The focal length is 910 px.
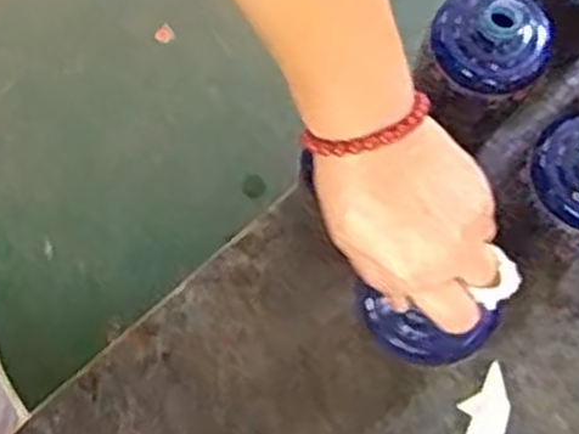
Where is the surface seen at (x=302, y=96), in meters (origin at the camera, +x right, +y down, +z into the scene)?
(0.006, -0.059, 0.449)

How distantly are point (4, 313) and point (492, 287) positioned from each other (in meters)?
0.517

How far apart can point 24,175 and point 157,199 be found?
13.8cm

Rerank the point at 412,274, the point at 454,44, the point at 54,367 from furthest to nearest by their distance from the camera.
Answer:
1. the point at 54,367
2. the point at 454,44
3. the point at 412,274

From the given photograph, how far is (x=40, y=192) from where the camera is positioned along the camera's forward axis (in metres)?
0.876

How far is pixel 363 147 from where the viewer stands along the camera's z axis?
1.493 ft

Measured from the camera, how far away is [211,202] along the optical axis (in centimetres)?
86.4

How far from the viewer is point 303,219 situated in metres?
0.772

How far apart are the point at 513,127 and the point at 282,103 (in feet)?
0.678

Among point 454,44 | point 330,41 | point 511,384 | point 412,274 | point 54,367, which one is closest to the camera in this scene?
point 330,41

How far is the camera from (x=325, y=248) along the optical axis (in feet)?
2.522

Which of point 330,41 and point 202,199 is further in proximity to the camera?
point 202,199

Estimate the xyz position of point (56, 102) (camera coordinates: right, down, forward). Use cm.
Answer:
(-23.5, -11.4, 89.5)

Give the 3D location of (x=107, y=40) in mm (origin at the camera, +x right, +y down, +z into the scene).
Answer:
(-184, -178, 900)

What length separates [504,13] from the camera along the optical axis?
24.39 inches

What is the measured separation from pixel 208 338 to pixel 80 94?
0.302 metres

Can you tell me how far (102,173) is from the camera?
87.8cm

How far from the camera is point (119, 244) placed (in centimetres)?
86.3

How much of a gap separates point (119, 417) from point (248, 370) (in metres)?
0.111

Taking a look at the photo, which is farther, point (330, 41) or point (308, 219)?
point (308, 219)

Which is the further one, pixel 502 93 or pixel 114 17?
pixel 114 17

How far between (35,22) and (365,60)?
57.6 cm

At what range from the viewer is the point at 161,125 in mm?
884
